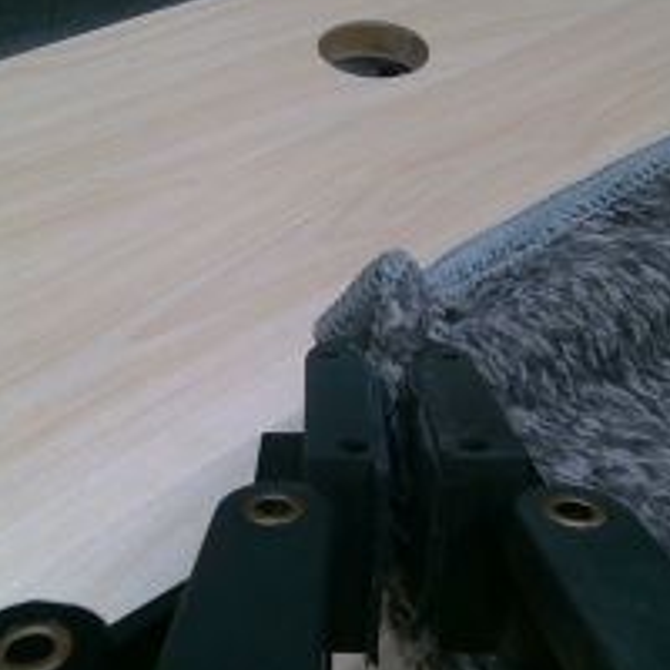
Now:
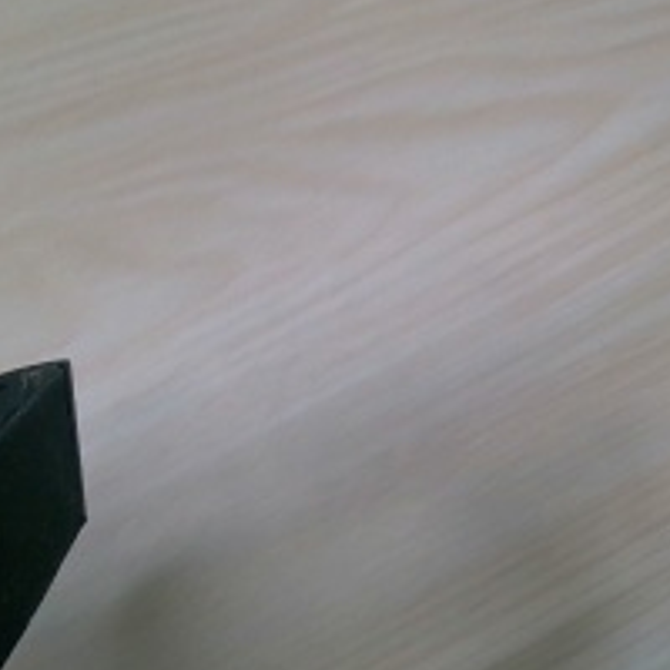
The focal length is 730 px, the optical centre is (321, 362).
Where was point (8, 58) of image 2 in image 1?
out of view
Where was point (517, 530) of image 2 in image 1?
out of view
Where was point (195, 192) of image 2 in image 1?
out of view
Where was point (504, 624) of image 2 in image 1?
out of view
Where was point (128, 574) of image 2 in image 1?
out of view
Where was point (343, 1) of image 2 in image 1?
out of view
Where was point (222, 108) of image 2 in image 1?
out of view
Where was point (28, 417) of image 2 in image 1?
on the gripper
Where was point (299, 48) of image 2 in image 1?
out of view
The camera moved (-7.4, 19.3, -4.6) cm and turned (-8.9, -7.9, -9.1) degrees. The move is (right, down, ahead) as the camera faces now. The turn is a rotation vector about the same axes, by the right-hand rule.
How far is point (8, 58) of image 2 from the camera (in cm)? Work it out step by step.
Same point in image 1: out of view, so can't triangulate
Estimated depth: about 17.1 cm
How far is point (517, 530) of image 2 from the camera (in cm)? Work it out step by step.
Same point in image 1: out of view, so can't triangulate
Estimated depth: about 11.7 cm
